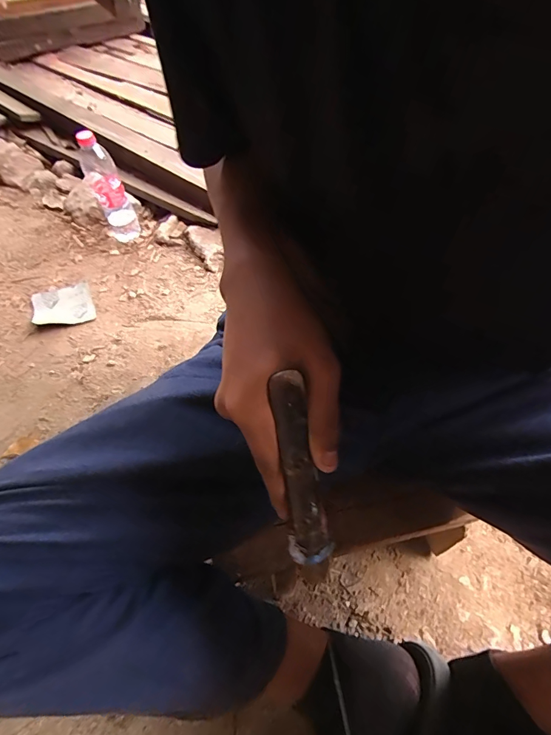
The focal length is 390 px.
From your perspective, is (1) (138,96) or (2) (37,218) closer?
(2) (37,218)

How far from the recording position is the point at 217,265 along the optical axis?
845 millimetres

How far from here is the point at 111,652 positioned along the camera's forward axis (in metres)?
0.282

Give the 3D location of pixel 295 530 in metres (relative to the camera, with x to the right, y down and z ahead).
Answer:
(0.012, 0.099, 0.237)

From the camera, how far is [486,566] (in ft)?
1.737

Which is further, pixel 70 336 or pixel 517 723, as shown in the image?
pixel 70 336

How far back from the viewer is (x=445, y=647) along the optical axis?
46.7cm

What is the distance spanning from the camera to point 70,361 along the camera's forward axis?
717 mm

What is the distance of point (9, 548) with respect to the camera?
258 mm

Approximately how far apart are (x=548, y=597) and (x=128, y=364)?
0.731 meters

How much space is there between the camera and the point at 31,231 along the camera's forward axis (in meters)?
0.943

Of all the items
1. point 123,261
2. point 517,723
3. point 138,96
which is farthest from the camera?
point 138,96

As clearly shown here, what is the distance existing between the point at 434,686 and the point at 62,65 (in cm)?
184.8

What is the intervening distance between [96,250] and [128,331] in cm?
27.8

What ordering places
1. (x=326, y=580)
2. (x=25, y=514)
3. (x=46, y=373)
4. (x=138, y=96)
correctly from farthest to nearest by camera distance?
(x=138, y=96), (x=46, y=373), (x=326, y=580), (x=25, y=514)

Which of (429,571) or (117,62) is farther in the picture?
(117,62)

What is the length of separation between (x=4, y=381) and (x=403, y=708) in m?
0.760

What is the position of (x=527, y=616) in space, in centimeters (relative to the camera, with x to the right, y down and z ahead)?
(33.2, 32.8, 51.4)

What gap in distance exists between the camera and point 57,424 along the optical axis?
0.647 metres

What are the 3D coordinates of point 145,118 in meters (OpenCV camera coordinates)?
(-0.405, -0.774, 1.218)

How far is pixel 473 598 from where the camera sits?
19.77 inches

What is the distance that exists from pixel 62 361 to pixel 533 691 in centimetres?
77.2

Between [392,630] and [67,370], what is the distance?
64.6 centimetres
